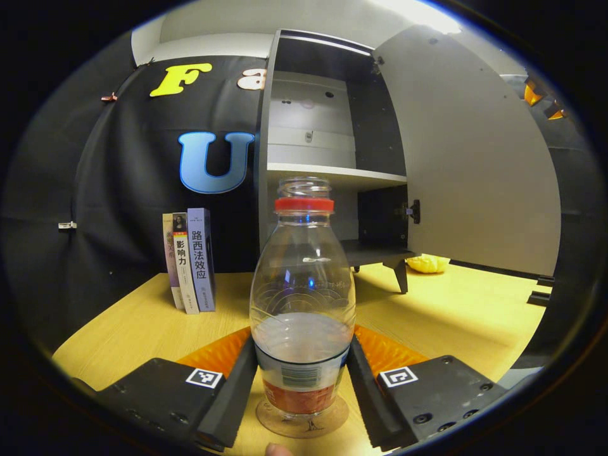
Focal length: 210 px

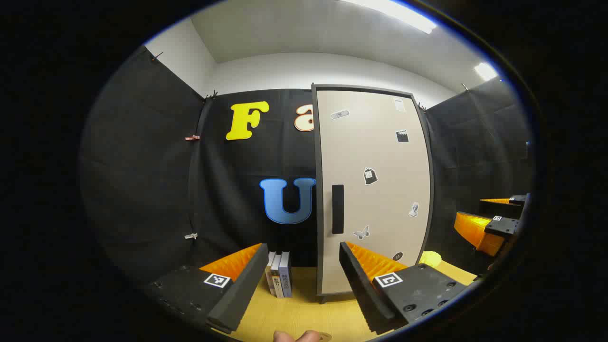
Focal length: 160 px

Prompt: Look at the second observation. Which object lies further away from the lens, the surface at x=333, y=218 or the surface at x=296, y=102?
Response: surface at x=296, y=102

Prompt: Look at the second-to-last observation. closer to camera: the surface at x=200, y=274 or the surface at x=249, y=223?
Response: surface at x=200, y=274

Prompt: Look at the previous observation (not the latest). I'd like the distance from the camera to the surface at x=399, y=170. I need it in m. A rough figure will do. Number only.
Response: 0.48

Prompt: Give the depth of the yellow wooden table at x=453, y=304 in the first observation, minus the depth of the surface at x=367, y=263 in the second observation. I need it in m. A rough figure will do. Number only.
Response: 0.27

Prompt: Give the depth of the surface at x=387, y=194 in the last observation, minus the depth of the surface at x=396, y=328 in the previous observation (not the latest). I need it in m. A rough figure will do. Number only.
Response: 0.06

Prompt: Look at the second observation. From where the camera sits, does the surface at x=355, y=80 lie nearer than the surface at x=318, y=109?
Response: no

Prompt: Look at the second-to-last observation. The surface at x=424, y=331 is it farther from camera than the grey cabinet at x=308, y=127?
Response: no

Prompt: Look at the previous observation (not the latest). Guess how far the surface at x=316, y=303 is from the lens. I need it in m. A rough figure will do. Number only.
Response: 0.09

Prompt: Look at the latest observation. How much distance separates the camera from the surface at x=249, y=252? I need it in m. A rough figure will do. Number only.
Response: 0.12

